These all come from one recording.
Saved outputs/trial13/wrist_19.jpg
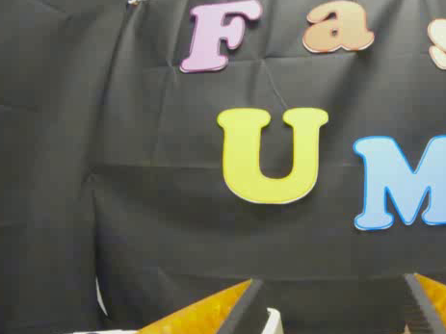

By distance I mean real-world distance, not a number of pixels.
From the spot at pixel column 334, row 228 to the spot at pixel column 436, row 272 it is 14 inches.
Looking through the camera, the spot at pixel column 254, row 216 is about 38 inches away.
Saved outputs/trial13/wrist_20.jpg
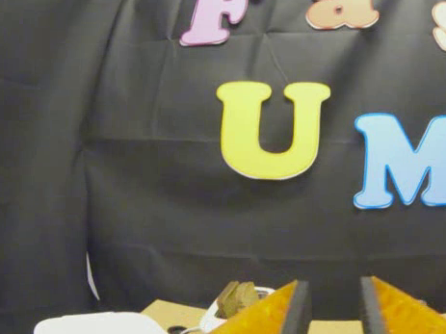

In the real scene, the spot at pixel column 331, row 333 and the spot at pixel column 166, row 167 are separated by 30 inches, point to point.
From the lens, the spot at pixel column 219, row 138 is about 38 inches away.
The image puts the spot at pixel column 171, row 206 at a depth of 40 inches.
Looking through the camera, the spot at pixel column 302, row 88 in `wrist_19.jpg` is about 38 inches away.
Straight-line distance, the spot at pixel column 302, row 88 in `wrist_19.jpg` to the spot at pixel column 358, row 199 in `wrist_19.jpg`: 18 inches.
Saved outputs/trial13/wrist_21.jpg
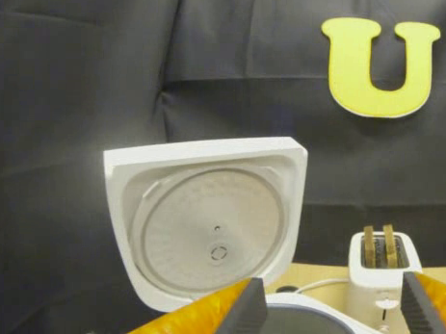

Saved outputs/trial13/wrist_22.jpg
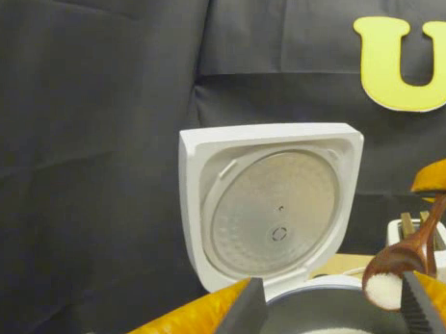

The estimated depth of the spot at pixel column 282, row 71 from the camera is 36 inches.
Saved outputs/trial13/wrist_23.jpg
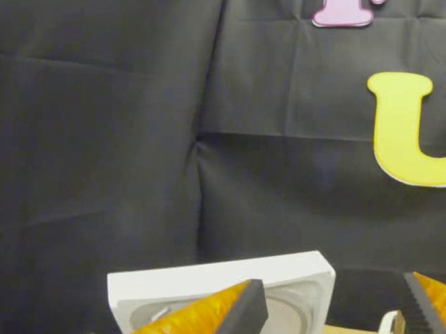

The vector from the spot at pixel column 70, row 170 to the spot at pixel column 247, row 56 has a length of 25 inches.
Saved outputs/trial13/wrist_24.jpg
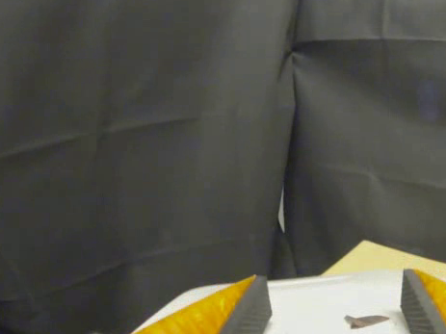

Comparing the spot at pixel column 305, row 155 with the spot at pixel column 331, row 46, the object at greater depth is the spot at pixel column 305, row 155.
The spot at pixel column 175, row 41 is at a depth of 25 inches.
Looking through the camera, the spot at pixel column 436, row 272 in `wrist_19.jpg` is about 28 inches away.
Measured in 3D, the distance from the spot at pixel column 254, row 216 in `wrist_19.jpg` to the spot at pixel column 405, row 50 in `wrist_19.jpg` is 32 inches.
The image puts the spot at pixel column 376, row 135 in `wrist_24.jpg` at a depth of 26 inches.
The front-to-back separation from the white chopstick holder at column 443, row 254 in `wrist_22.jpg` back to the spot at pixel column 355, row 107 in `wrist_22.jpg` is 15 inches.
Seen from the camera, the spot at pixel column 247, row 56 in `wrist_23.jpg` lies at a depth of 36 inches.
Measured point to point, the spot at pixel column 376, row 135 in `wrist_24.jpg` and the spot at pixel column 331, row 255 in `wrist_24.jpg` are 18 inches apart.
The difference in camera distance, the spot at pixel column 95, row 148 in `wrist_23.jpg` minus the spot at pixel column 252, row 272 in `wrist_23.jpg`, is 18 inches.
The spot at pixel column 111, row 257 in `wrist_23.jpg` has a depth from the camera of 31 inches.
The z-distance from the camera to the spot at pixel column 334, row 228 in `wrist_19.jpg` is 34 inches.
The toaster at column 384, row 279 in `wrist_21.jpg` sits 18 inches from the camera.
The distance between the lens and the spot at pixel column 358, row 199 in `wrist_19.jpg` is 34 inches.
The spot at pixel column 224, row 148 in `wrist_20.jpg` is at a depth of 38 inches.
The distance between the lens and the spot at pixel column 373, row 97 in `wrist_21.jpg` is 30 inches.
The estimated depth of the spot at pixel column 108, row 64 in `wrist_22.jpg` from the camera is 29 inches.
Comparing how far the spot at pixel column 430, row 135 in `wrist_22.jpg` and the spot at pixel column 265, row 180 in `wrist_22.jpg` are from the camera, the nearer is the spot at pixel column 265, row 180 in `wrist_22.jpg`.
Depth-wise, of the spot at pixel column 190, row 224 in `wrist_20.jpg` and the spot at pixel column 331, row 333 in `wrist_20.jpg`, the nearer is the spot at pixel column 331, row 333 in `wrist_20.jpg`.
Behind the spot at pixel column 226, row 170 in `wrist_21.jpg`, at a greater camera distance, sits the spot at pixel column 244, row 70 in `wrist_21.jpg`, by 22 inches.
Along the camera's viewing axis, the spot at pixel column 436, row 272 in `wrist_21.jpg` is 25 inches out.
